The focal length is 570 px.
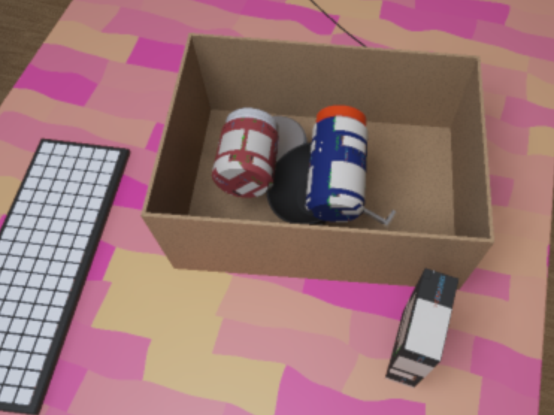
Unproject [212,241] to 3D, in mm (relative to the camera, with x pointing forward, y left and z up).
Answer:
(679, 73, -38)

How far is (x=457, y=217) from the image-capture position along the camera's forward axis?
765 millimetres

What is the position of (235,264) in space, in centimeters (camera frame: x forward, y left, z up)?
(74.8, 5.2, -7.2)

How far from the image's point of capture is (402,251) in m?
0.646

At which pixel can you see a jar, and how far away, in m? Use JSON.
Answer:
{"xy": [247, 154], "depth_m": 0.695}

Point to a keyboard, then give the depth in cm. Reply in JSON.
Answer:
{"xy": [32, 281], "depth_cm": 77.4}

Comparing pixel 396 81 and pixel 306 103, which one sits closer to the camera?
pixel 396 81

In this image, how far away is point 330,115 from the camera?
67.1 centimetres

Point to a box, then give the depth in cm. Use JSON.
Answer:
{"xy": [423, 329], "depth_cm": 56.1}

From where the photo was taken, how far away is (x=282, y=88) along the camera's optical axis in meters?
0.818

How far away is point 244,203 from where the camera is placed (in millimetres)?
818

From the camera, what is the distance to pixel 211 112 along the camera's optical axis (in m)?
0.888

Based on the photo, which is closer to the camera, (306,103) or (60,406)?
(60,406)

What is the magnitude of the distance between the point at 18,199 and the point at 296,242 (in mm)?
411

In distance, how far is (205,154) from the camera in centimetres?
85.6

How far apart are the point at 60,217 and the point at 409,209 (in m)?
0.477

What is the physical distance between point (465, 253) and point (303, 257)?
19.1 cm

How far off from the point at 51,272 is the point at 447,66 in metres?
0.578

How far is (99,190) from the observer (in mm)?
824
